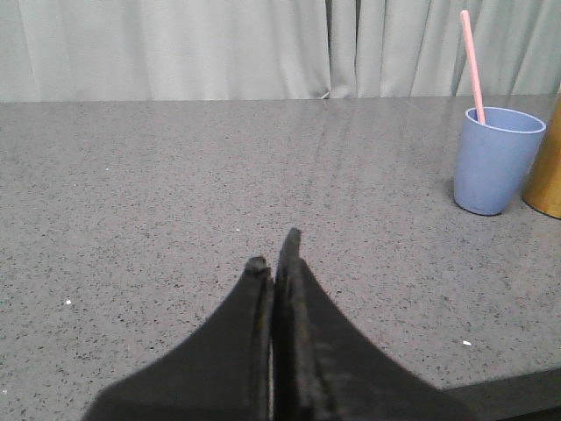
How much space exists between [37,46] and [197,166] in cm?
38.1

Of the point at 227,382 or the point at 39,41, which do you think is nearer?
the point at 227,382

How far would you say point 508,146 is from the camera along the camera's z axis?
17.04 inches

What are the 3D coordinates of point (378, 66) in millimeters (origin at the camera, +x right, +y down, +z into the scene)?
(193, -248, 859)

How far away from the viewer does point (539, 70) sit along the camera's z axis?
94.4cm

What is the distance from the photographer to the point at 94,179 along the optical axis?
523mm

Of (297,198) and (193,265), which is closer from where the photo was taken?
(193,265)

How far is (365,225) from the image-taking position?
0.460 metres

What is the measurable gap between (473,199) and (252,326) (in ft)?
1.499

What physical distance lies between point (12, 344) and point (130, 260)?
11.1 cm

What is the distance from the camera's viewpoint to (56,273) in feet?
1.227

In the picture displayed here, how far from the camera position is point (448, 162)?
0.615 metres

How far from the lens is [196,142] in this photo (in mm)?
638

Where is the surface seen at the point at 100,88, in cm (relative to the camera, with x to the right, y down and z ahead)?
(-31.9, -18.2, 76.5)

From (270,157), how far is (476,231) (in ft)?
0.919

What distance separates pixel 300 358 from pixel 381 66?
858 millimetres

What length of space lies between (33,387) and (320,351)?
0.281 metres

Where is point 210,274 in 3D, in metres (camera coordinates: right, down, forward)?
(-0.062, 0.074, 0.380)

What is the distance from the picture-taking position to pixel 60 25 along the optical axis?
0.701 metres

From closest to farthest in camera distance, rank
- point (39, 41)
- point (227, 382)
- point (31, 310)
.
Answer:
point (227, 382), point (31, 310), point (39, 41)

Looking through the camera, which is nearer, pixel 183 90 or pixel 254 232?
pixel 254 232

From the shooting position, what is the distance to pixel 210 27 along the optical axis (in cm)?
75.7

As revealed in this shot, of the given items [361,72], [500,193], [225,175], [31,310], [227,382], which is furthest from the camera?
[361,72]
